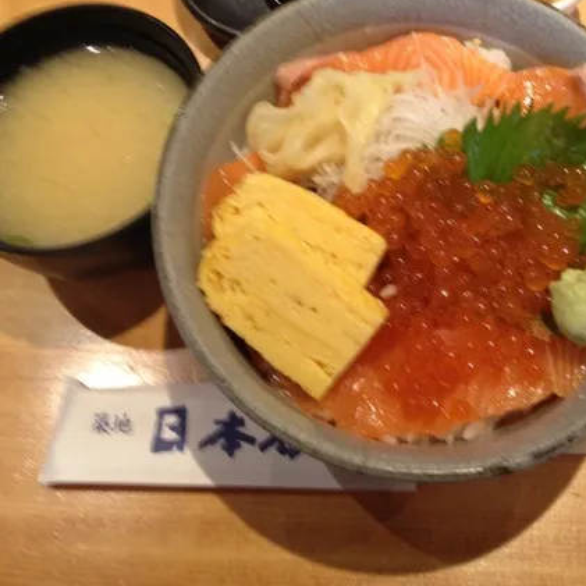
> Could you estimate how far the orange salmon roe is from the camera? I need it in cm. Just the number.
40.6
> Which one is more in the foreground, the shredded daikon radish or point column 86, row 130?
shredded daikon radish
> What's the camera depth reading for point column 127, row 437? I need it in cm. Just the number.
46.0
